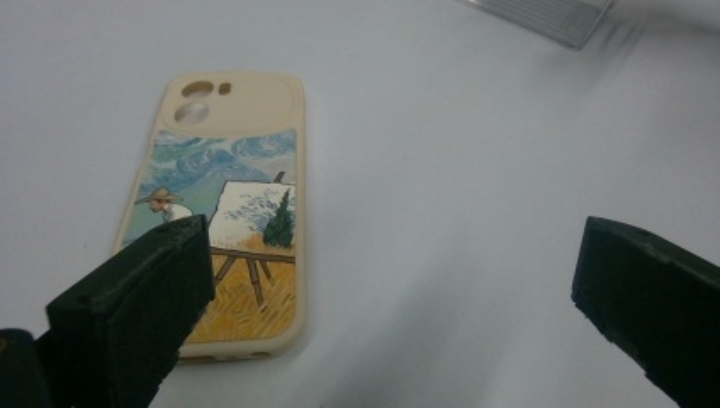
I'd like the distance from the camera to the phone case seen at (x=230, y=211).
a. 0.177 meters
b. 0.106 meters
a.
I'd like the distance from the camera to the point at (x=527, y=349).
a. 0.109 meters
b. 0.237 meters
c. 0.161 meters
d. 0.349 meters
c.
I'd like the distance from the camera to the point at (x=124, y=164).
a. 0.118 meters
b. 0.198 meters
b.
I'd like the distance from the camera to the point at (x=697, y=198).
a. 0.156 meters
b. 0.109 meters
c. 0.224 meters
c.
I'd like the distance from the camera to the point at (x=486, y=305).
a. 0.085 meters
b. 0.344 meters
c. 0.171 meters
c.
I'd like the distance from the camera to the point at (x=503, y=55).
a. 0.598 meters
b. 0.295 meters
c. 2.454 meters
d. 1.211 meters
b.
